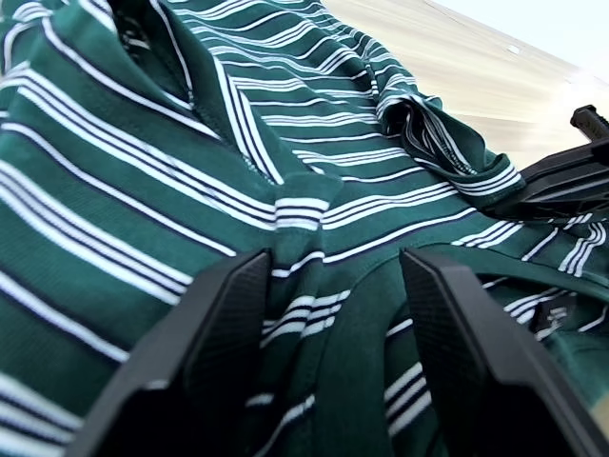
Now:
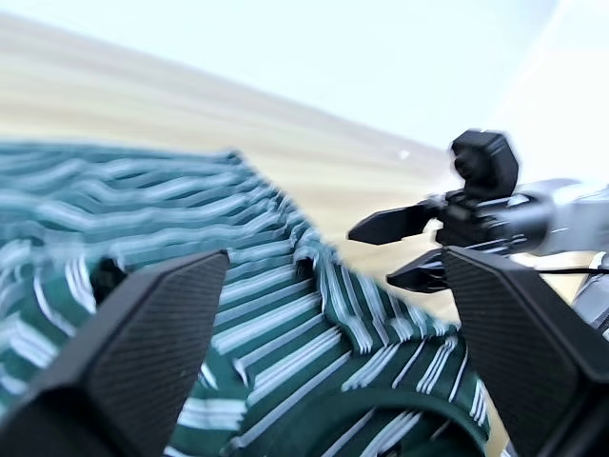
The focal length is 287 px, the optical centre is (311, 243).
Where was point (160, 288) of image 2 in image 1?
on the gripper
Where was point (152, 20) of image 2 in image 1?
out of view
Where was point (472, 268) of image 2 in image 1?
on the gripper
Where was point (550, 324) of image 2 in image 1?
on the gripper
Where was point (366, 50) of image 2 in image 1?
out of view
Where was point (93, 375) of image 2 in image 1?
on the gripper
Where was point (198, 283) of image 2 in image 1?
on the gripper
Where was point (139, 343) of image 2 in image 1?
on the gripper
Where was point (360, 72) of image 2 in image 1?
out of view
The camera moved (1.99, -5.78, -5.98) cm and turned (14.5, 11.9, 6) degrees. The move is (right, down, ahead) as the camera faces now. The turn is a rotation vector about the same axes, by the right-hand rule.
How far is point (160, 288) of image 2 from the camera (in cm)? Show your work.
Match in image 1: it moves with the camera, so can't triangulate
Depth ≈ 6.1 cm
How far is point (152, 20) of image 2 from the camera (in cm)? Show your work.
Match in image 1: out of view, so can't triangulate
Depth ≈ 53.1 cm
